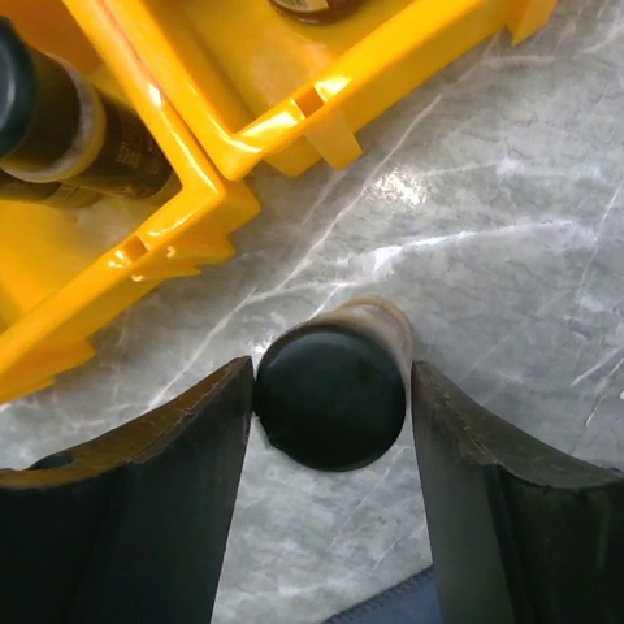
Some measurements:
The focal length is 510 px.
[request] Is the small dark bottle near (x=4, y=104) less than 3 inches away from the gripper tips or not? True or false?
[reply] false
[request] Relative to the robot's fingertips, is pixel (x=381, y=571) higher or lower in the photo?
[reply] lower
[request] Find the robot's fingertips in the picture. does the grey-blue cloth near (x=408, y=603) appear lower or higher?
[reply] lower
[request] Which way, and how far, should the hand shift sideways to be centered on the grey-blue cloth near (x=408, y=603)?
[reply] right 35 millimeters
